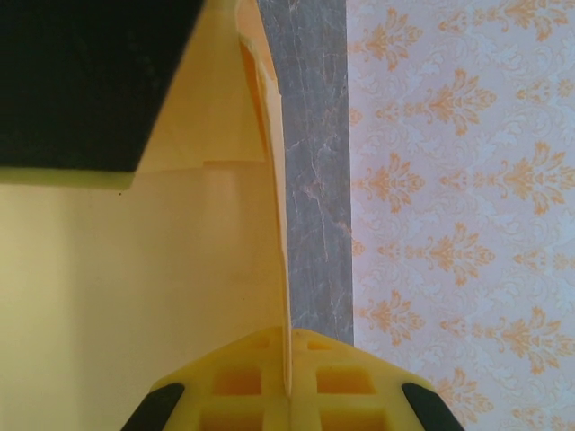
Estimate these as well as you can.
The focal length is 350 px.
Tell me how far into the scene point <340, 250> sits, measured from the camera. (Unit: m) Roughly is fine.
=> Approx. 0.34 meters.
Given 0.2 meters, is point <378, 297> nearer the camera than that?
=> No.
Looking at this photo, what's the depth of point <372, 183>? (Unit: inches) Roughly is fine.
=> Approx. 15 inches.
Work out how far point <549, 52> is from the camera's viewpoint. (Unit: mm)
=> Approx. 281 millimeters.
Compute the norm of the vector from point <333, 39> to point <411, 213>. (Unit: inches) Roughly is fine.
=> Approx. 7 inches.
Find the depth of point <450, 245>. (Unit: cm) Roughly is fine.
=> Approx. 34 centimeters.
